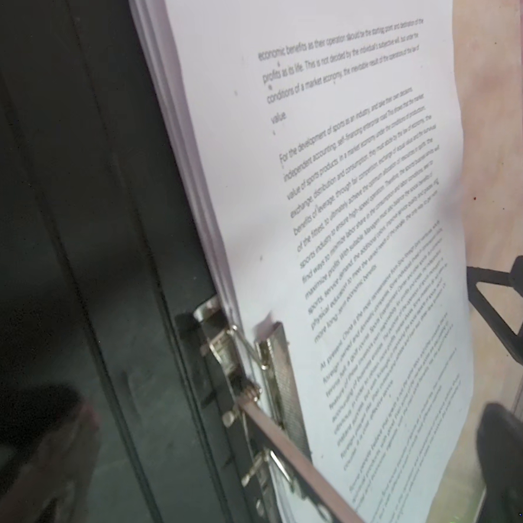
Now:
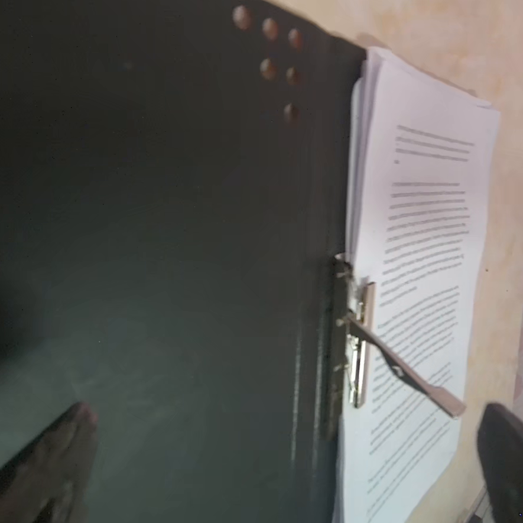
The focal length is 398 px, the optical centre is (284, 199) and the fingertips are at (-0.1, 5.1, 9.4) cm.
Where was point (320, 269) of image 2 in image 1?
[174, 348]
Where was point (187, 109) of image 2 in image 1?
out of view
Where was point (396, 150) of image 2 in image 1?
[271, 98]
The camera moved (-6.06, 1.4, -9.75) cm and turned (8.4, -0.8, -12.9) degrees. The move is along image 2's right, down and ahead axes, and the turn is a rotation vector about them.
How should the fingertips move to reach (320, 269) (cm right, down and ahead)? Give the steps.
Same point in image 1: (174, 348)
Lens distortion: small
Without the rotation = (174, 348) rotated by (-8.4, 0.8, 12.9) degrees = (134, 387)
Parallax in x = 134 − 320 = -186 px
Pixels from centre = 134 − 284 = -150 px
Depth = (focal length × move right − pixels from centre × move ahead) ÷ parallax = (398 × (-6.06) − (-150) × (-9.75)) ÷ (-186) = (-2411.88 − 1462.5) ÷ (-186) = -3874.38 ÷ (-186) = 20.8 cm
Right of the camera ≈ 1.9 cm
Down from the camera ≈ 3.4 cm
From the fingertips = (right, down, depth) − fingertips = (1.9, 3.4, 20.8) − (-0.1, 5.1, 9.4) = (2.0, -1.7, 11.4) cm
Would closing now pinch that exact spot? no
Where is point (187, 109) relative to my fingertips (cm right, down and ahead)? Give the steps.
Same point in image 1: out of view, so can't triangulate
Depth by eye ≈ 13.8 cm
Right of the camera ≈ -3.4 cm
Down from the camera ≈ -2.9 cm
From the fingertips = (right, down, depth) − fingertips = (-3.4, -2.9, 13.8) − (-0.1, 5.1, 9.4) = (-3.3, -8.0, 4.4) cm
Would closing now pinch that exact spot? no
